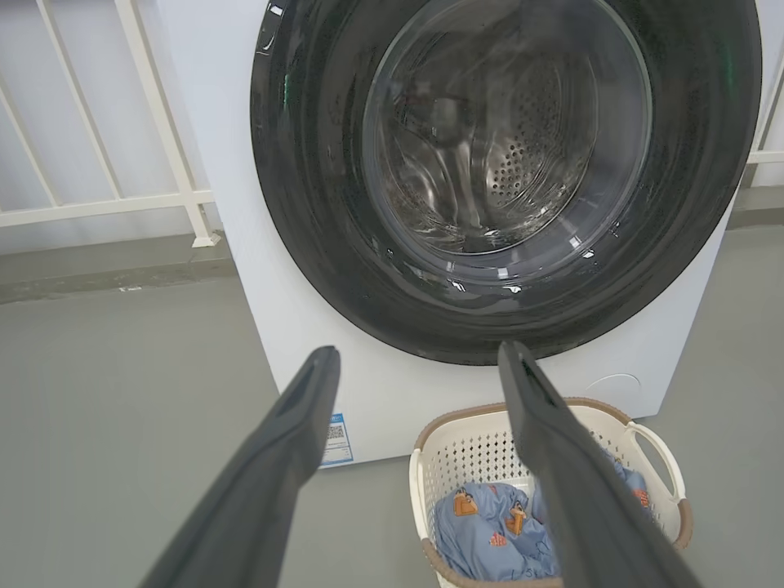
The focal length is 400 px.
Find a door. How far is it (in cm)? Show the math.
Location: (301, 205)
Endpoints: (260, 182), (738, 182)
Size in pixels = 738 - 260 = 478 px
Real size ≈ 47.2 cm
Depth = focal length · real size / size in pixels = 400 · 47.2 / 478 = 39.5 cm
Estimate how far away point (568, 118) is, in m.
0.438
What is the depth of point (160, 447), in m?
0.668
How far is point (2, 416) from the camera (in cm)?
74.4
